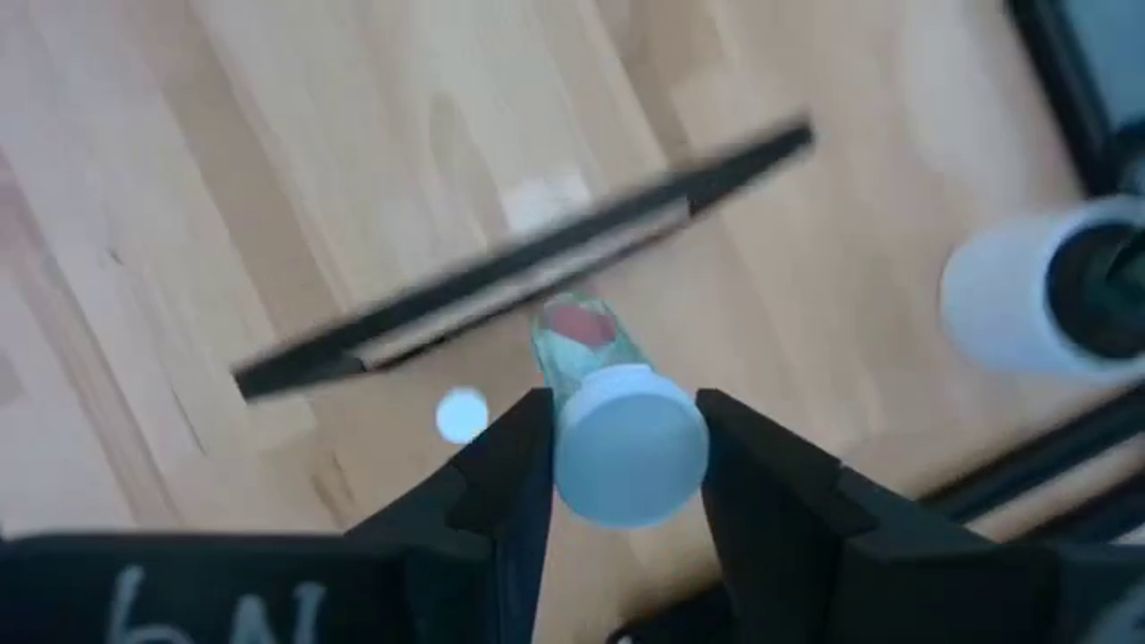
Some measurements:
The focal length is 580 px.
The physical width of the white cap at <630, 419> comes out to 2.4 cm.
Along the camera's viewing axis, the white cap at <630, 419> is 8.7 cm out.
